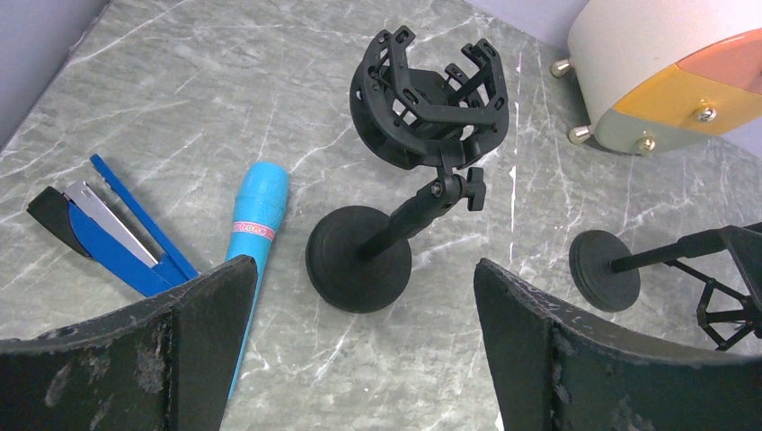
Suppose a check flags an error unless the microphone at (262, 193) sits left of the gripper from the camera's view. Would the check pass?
yes

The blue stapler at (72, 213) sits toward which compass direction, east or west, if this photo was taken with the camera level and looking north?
west

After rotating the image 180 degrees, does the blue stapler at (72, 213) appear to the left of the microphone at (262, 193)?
no

